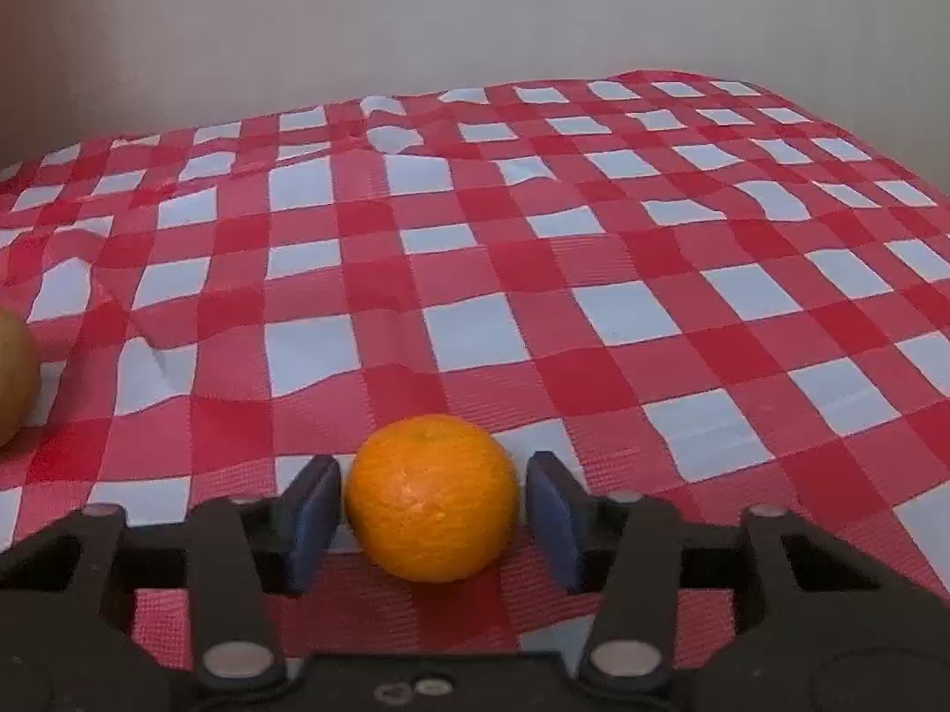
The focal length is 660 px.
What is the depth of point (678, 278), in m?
0.239
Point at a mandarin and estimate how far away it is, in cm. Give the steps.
Pixel: (432, 496)
Edges: (347, 516), (518, 482)
Span in pixels = sqrt((518 - 347)^2 + (516 - 482)^2) = 174 px
Physical span ≈ 3.7 cm
Depth = focal length * physical span / span in pixels = 660 * 3.7 / 174 = 14.0 cm
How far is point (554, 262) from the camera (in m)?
0.250
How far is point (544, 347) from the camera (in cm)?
21.0
